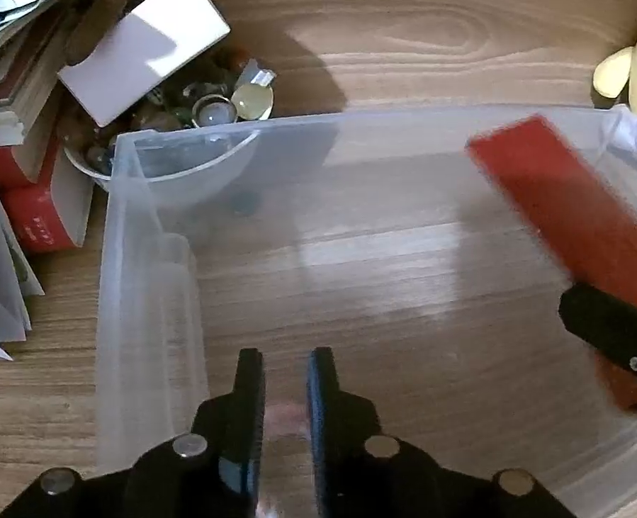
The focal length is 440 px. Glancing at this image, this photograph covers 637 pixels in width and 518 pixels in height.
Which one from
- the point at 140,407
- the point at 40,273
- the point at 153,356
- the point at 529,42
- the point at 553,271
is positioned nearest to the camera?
the point at 140,407

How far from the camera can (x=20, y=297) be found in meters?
0.173

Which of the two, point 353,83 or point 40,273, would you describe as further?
point 353,83

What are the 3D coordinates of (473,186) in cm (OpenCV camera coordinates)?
(8.1, -3.7, 21.4)

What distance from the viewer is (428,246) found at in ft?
0.725

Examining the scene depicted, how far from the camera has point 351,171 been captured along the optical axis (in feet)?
0.615

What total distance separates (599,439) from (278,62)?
27.6cm

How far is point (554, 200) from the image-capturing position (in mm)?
147

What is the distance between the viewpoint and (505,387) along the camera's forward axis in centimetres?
18.0

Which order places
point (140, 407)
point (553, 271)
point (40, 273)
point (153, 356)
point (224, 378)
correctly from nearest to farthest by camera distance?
point (140, 407) < point (153, 356) < point (224, 378) < point (40, 273) < point (553, 271)

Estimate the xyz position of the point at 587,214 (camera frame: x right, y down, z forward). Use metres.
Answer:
(0.102, -0.016, 0.142)

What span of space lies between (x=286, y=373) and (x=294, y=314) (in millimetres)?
28

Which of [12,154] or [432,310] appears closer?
[12,154]

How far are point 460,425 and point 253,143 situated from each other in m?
0.143

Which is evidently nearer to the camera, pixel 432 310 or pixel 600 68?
pixel 432 310

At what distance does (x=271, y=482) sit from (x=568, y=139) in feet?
0.712

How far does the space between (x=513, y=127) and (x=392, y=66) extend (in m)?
0.133

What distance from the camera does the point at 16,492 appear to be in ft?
0.438

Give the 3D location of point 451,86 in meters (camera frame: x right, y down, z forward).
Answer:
(0.098, -0.124, 0.290)

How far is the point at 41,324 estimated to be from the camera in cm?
18.3

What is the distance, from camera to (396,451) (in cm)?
7.3

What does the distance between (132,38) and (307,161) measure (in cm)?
9.1

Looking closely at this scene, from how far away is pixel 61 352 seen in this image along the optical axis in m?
0.176
